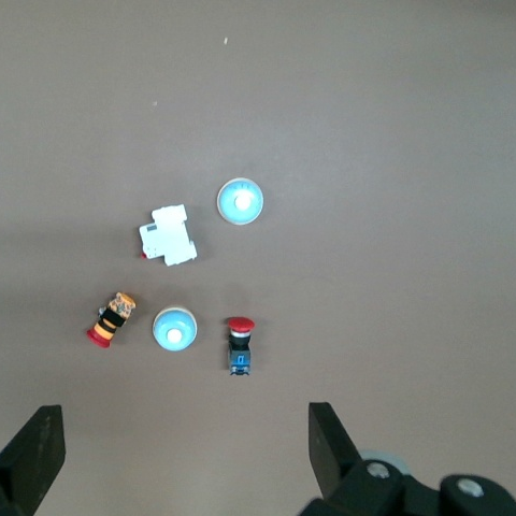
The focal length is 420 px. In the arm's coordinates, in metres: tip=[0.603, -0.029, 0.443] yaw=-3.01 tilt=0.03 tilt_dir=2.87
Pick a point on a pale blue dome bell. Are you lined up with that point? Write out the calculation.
Pale blue dome bell: pixel (240, 198)
Spot straight below the gripper: (194, 261)
Offset right in the image: about 0.063 m
Offset up in the image: about 0.089 m
Image right, in the arm's axes = (cos(yaw), sin(yaw)) = (cos(-3.01), sin(-3.01)) = (-0.991, -0.131)
Image up, in the arm's axes = (-sin(yaw), cos(yaw)) = (0.131, -0.991)
Move = offset right * image right + offset up * image up = 0.063 * (-0.991, -0.131) + 0.089 * (0.131, -0.991) = (-0.051, -0.096) m
Target = tip + move = (0.603, -0.029) + (-0.051, -0.096) = (0.552, -0.125) m
Distance to move = sqrt((-0.051)^2 + (-0.096)^2) = 0.109 m
Lined up (within 0.02 m)? 0.109 >= 0.02, so no
